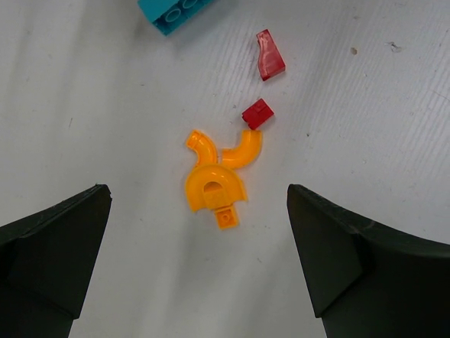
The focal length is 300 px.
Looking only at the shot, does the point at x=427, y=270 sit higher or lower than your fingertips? lower
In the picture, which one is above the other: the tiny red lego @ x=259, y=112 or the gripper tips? the tiny red lego @ x=259, y=112
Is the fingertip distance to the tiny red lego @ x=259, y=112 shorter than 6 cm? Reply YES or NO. NO
